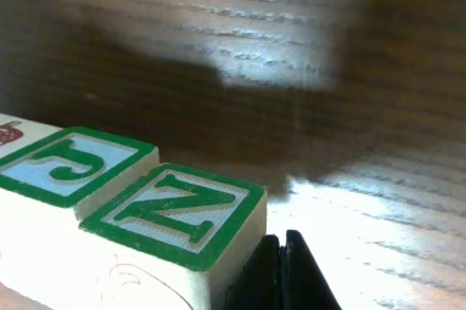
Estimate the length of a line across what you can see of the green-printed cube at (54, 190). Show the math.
Physical size ≈ 4.1 cm
Endpoints: (12, 287), (82, 128)
Size in the image = sqrt((82 - 12)^2 + (287 - 128)^2) = 174 px
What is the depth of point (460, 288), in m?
0.109
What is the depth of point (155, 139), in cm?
11.6
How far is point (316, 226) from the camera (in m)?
0.113
